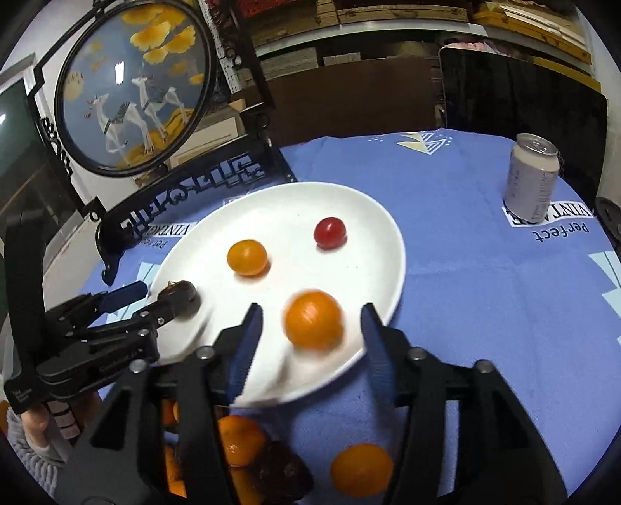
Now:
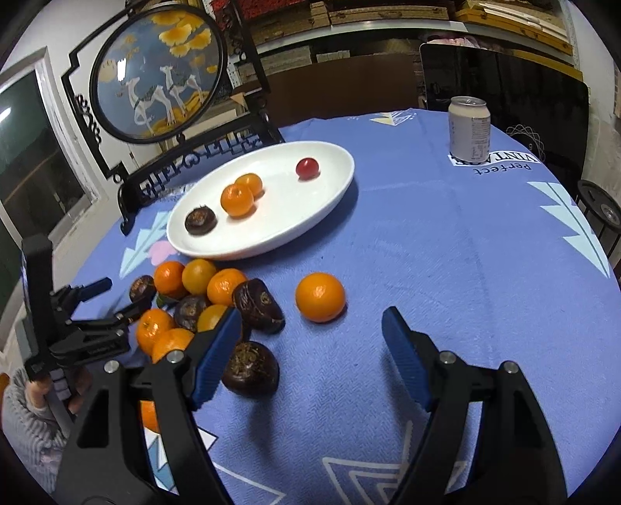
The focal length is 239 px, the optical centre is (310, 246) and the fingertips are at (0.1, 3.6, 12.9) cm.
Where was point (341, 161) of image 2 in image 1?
[378, 225]
